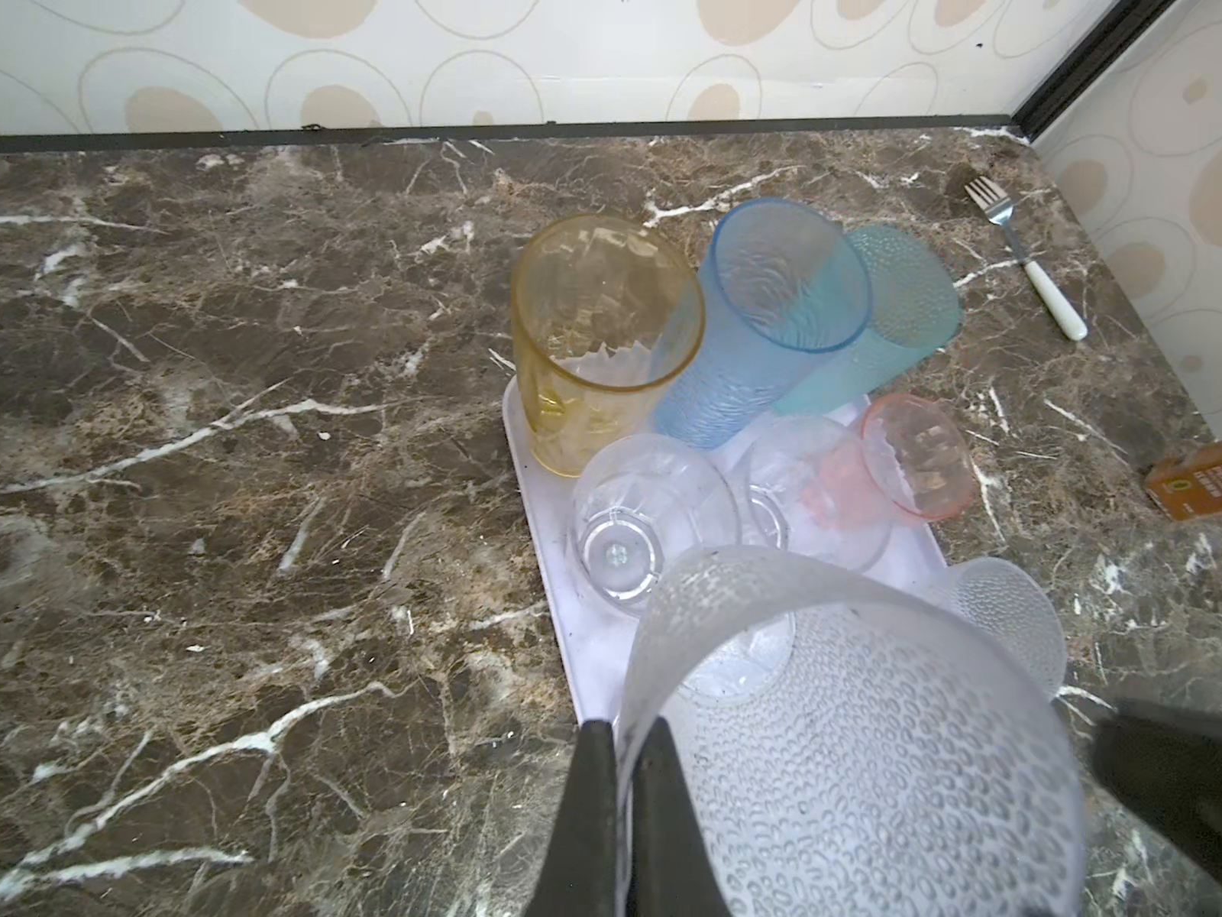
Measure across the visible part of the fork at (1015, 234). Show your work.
Physical size ≈ 17.9 cm
Edges: (977, 178), (1085, 336)
Size in the image = √((1085 − 977)² + (336 − 178)²) = 191 px
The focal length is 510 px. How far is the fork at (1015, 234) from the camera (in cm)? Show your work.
Depth = focal length × physical size / size in the image = 510 × 17.9 / 191 = 47.8 cm
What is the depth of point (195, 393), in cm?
30.5
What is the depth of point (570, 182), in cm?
41.9
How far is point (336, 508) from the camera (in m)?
0.300
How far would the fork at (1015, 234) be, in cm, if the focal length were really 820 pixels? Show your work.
Depth = focal length × physical size / size in the image = 820 × 17.9 / 191 = 76.8 cm
